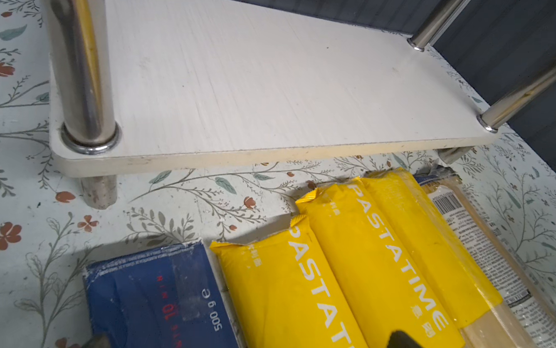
The range from the camera to the spot at column 183, row 99 is 7.9 inches.
The range from the camera to the blue box located at column 169, row 327 is 5.5 inches.
The range from the camera to the spot at column 139, row 112 is 6.9 inches.
The range from the camera to the spot at column 93, row 118 is 5.4 inches.
